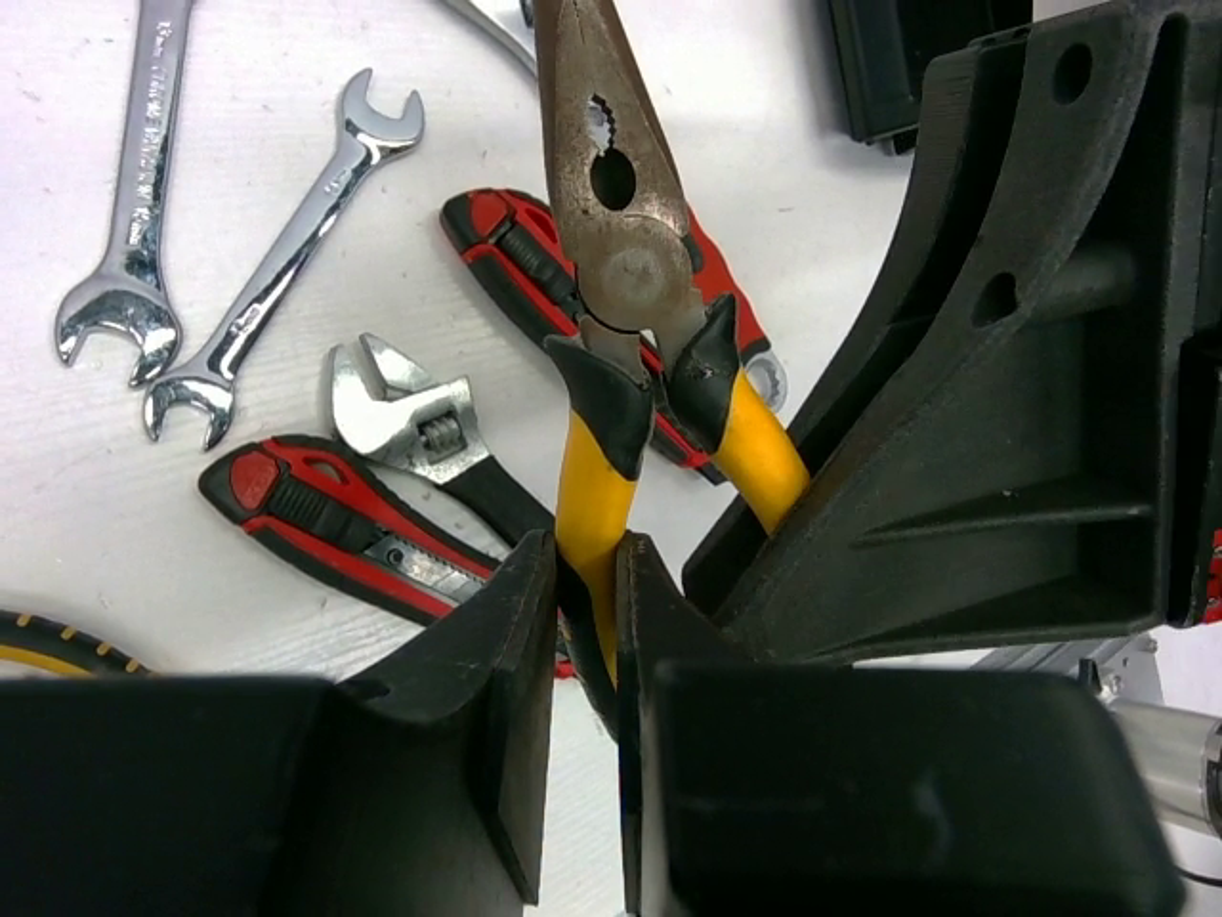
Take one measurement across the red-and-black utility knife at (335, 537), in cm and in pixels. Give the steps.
Real size ≈ 3.6 cm
Opposite edges: (309, 573), (379, 480)
Size in the image = √((379 − 309)² + (573 − 480)²) = 116 px
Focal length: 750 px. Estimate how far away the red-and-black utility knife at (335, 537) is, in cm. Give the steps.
Distance = focal length × real size / size in the image = 750 × 3.6 / 116 = 23.3 cm
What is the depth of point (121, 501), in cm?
21.9
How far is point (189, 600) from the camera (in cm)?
22.7
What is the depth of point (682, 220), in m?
0.119
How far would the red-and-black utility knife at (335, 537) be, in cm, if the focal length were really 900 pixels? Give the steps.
Distance = focal length × real size / size in the image = 900 × 3.6 / 116 = 27.9 cm
